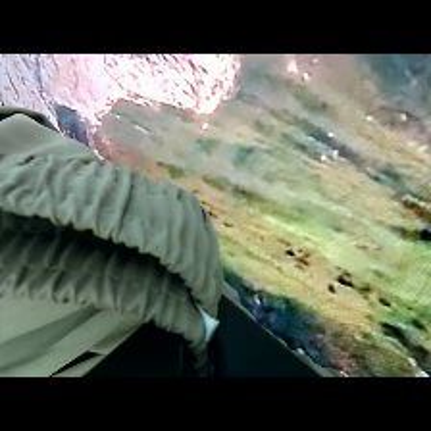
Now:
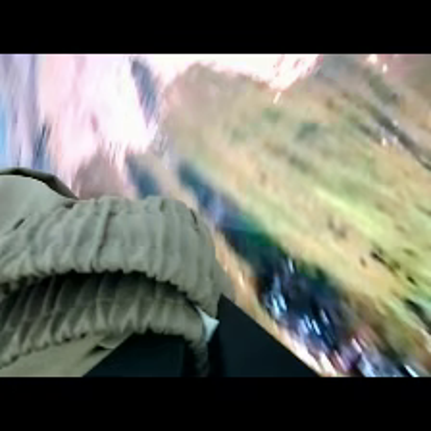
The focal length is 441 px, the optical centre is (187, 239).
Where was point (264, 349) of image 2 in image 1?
on the gripper
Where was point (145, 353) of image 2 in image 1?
on the gripper
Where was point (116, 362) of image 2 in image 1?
on the gripper
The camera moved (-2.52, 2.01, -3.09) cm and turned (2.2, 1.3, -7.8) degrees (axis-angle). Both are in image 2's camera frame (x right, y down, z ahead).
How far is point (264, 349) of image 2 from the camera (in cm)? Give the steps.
In image 1: it moves with the camera, so can't triangulate
Depth by eye ≈ 11.8 cm
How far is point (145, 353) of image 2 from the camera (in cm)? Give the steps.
In image 1: it moves with the camera, so can't triangulate
Depth by eye ≈ 11.3 cm
